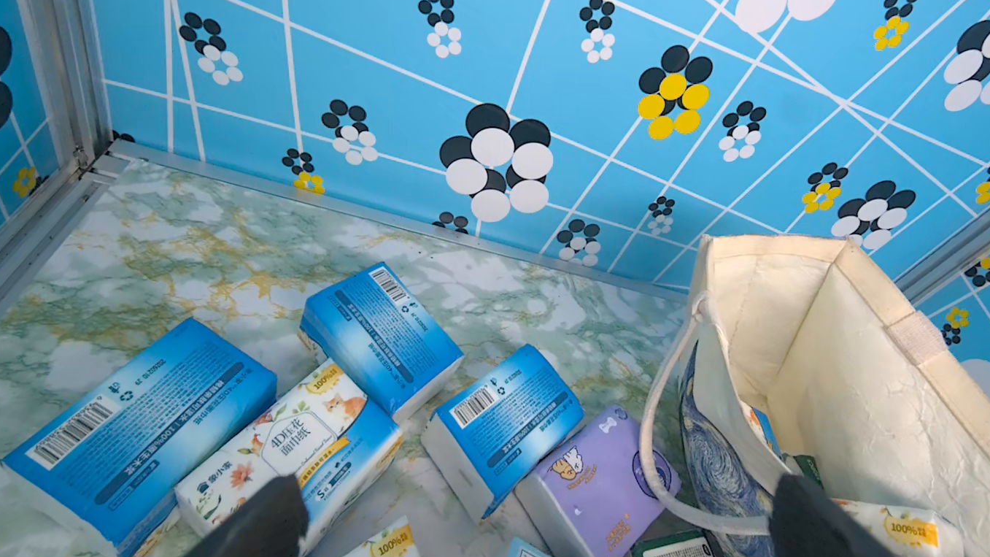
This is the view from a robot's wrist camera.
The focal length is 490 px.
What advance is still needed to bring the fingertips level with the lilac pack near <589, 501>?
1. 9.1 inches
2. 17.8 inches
1.
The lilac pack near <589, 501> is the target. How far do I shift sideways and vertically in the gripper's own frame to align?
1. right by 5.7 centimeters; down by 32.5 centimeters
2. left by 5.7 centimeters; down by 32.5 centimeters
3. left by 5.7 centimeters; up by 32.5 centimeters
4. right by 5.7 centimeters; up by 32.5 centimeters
1.
